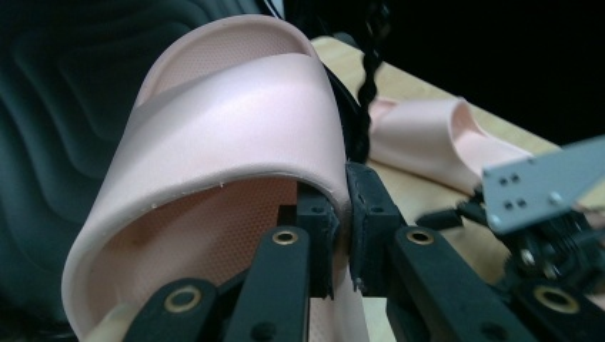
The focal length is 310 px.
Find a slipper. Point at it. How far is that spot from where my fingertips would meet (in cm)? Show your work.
Where the fingertips would meet: pixel (329, 191), depth ≈ 11.4 cm
Slipper: pixel (430, 140), depth ≈ 34.2 cm
Forward = object depth - fingertip depth = 34.2 - 11.4 = 22.8 cm
Right of the fingertips ≈ 13.1 cm
Down from the fingertips ≈ -4.2 cm
Total distance = √(forward² + right² + down²) = √(22.8² + 13.1² + (-4.2)²) = 26.6 cm
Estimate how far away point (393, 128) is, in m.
0.357
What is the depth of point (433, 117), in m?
0.336
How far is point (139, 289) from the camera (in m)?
0.117
